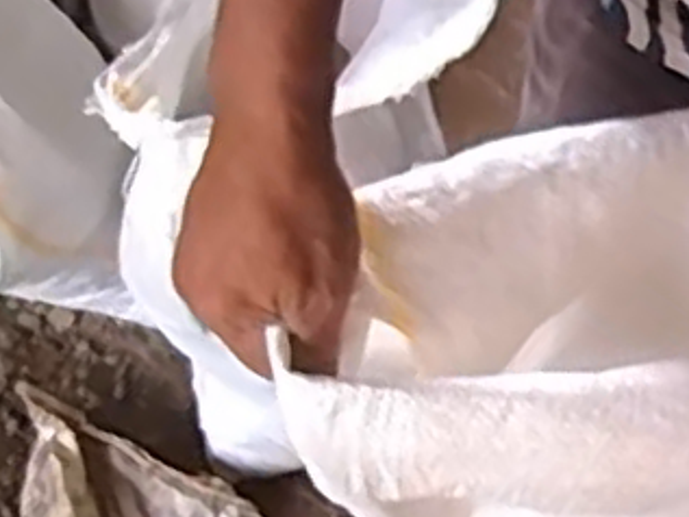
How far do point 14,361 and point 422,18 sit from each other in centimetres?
57.6

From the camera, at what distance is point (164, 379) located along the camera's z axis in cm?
125.0

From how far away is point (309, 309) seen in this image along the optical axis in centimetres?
49.2

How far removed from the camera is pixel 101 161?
41.56 inches

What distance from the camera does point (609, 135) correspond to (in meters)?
0.57

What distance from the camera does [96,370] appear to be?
4.100 feet

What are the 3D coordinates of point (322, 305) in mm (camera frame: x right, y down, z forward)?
(-9, 19, 494)

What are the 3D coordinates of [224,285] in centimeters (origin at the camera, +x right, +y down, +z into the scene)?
(-4.8, 1.1, 49.3)

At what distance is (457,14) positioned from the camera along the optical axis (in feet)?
2.91

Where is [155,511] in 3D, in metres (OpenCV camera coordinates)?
(-0.174, 0.233, 1.133)

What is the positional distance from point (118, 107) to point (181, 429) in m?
0.48

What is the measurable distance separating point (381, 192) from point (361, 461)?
0.380 ft

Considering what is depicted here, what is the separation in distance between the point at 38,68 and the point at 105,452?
0.36 m

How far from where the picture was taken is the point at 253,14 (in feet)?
1.54

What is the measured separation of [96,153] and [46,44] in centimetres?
11.7

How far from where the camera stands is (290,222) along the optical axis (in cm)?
48.1

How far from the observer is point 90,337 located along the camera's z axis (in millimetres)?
1269
